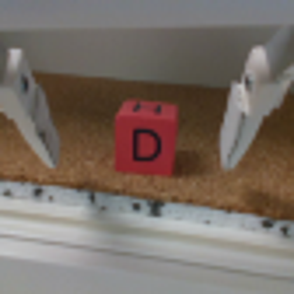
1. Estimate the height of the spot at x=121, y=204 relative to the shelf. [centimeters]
0.0
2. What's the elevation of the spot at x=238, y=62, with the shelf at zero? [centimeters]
2.1
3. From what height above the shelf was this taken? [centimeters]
11.3
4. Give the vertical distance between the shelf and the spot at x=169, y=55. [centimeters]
2.5
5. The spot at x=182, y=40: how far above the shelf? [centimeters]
4.5
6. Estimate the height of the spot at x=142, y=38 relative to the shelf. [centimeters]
4.5
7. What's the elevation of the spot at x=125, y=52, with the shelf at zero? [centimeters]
2.7
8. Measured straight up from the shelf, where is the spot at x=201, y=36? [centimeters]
5.1
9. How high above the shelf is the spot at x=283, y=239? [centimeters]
0.0
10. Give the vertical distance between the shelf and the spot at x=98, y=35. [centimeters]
4.6
